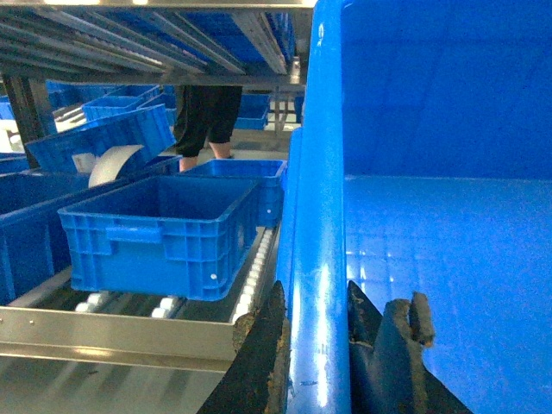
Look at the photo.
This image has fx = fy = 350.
Prompt: Distance from the white roll at (x=112, y=165) to the ribbed blue box at (x=165, y=233) in m? Answer in JSON.
Response: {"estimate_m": 0.487}

Prompt: If I'm looking through this camera, how far away is the ribbed blue box at (x=165, y=233) in m? Answer in JSON.
Response: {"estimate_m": 0.605}

Prompt: Say the depth of the white roll at (x=112, y=165). (in m) Answer in JSON.
Response: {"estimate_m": 0.971}

Prompt: Say the depth of point (x=71, y=40). (in m) Answer in JSON.
Response: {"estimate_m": 0.758}

Prompt: Please estimate how far point (x=71, y=40) lies from point (x=406, y=311). (in m) Answer in JSON.
Response: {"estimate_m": 0.936}

Prompt: Which is the more distant of point (x=122, y=148) and point (x=479, y=116)? Answer in JSON.
Response: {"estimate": "point (x=122, y=148)"}

Prompt: Which one is closer up, point (x=256, y=197) or point (x=406, y=311)? Answer in JSON.
Response: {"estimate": "point (x=406, y=311)"}

